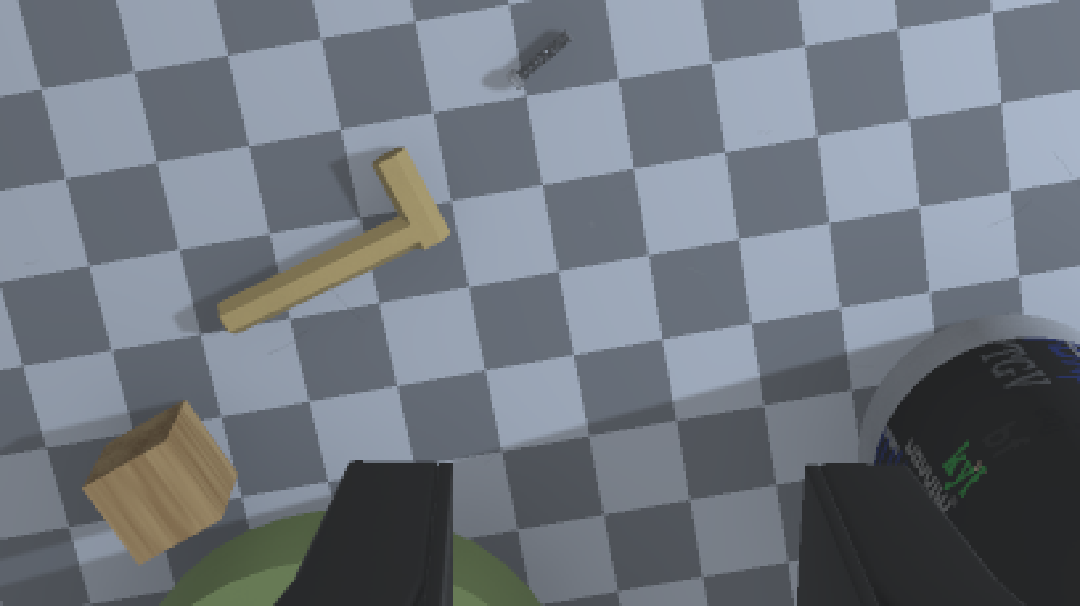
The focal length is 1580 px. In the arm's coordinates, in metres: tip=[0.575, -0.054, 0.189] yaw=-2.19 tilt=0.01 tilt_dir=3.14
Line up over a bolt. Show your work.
Bolt: at (538, 62)
Spot straight below the gripper: (544, 41)
Gap right in the picture ≈ -0.002 m
Gap up in the picture ≈ -0.004 m
Picture right, in the arm's axes = (cos(yaw), sin(yaw)) = (cos(-2.19), sin(-2.19)) = (-0.580, -0.814)
Picture up, in the arm's axes = (-sin(yaw), cos(yaw)) = (0.814, -0.580)
Move = gap right × picture right + gap up × picture up = -0.002 × (-0.580, -0.814) + (-0.004) × (0.814, -0.580) = (-0.002, 0.004) m
Target = tip + move = (0.575, -0.054) + (-0.002, 0.004) = (0.573, -0.050) m
Length of the move = √((-0.002)² + 0.004²) = 0.004 m
Lined up to begin with (within 0.02 m)? 0.004 < 0.02, so yes
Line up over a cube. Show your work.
Cube: at (162, 482)
Spot straight below the gripper: (544, 41)
Gap right in the picture ≈ -0.085 m
Gap up in the picture ≈ -0.098 m
Picture right, in the arm's axes = (cos(yaw), sin(yaw)) = (cos(-2.19), sin(-2.19)) = (-0.580, -0.814)
Picture up, in the arm's axes = (-sin(yaw), cos(yaw)) = (0.814, -0.580)
Move = gap right × picture right + gap up × picture up = -0.085 × (-0.580, -0.814) + (-0.098) × (0.814, -0.580) = (-0.030, 0.126) m
Target = tip + move = (0.575, -0.054) + (-0.030, 0.126) = (0.545, 0.072) m
Length of the move = √((-0.030)² + 0.126²) = 0.130 m
Lined up to begin with (within 0.02 m)? 0.130 ≥ 0.02, so no
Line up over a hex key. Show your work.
Hex key: at (348, 255)
Spot straight below the gripper: (544, 41)
Gap right in the picture ≈ -0.045 m
Gap up in the picture ≈ -0.048 m
Picture right, in the arm's axes = (cos(yaw), sin(yaw)) = (cos(-2.19), sin(-2.19)) = (-0.580, -0.814)
Picture up, in the arm's axes = (-sin(yaw), cos(yaw)) = (0.814, -0.580)
Move = gap right × picture right + gap up × picture up = -0.045 × (-0.580, -0.814) + (-0.048) × (0.814, -0.580) = (-0.013, 0.064) m
Target = tip + move = (0.575, -0.054) + (-0.013, 0.064) = (0.562, 0.010) m
Length of the move = √((-0.013)² + 0.064²) = 0.065 m
Lined up to begin with (within 0.02 m)? 0.065 ≥ 0.02, so no
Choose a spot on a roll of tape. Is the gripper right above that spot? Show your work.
Roll of tape: at (255, 572)
Spot straight below the gripper: (544, 41)
Gap right in the picture ≈ -0.065 m
Gap up in the picture ≈ -0.119 m
Picture right, in the arm's axes = (cos(yaw), sin(yaw)) = (cos(-2.19), sin(-2.19)) = (-0.580, -0.814)
Picture up, in the arm's axes = (-sin(yaw), cos(yaw)) = (0.814, -0.580)
Move = gap right × picture right + gap up × picture up = -0.065 × (-0.580, -0.814) + (-0.119) × (0.814, -0.580) = (-0.059, 0.122) m
Target = tip + move = (0.575, -0.054) + (-0.059, 0.122) = (0.516, 0.068) m
Length of the move = √((-0.059)² + 0.122²) = 0.136 m
Lined up (within 0.02 m)? 0.136 ≥ 0.02, so no
